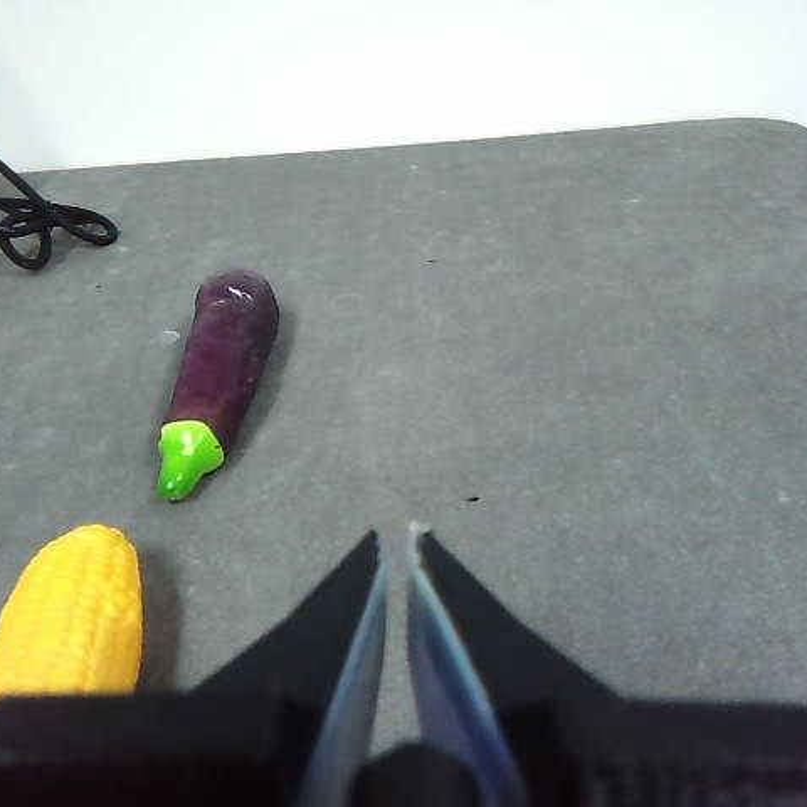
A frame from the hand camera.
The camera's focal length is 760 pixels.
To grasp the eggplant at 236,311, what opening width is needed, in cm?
Maybe 3.5 cm.
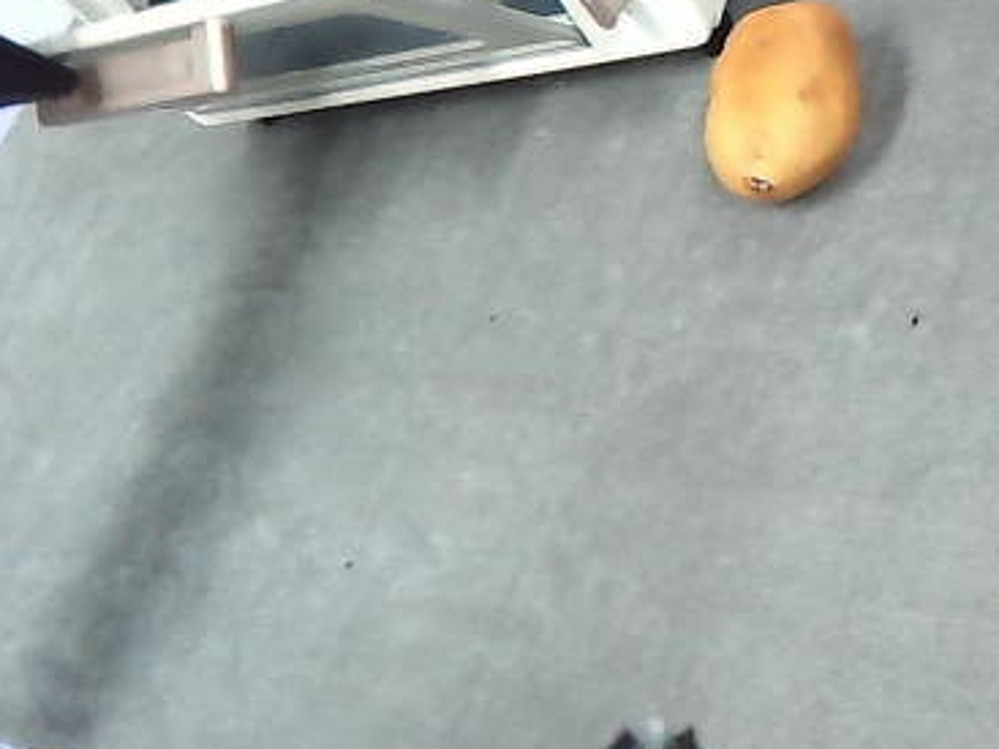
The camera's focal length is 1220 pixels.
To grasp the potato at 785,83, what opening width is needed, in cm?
Maybe 6.0 cm.
